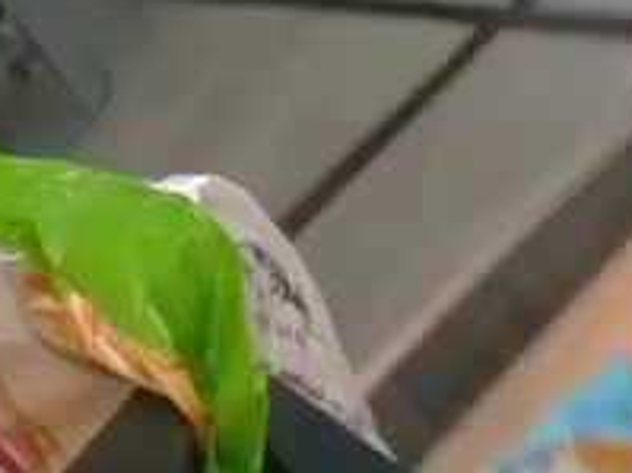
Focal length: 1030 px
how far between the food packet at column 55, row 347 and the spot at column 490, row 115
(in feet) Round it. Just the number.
7
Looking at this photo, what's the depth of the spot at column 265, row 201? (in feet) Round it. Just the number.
8
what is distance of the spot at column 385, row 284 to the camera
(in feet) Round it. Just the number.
6
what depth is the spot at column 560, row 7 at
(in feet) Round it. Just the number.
8
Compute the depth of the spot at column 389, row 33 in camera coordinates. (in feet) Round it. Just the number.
9
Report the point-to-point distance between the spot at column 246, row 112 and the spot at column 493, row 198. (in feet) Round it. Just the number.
3
